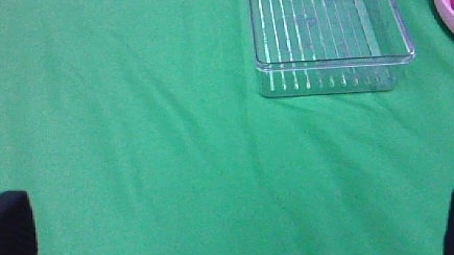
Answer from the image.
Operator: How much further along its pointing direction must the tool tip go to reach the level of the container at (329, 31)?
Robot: 394 mm in the pointing direction.
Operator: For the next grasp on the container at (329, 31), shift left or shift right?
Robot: Easy: right.
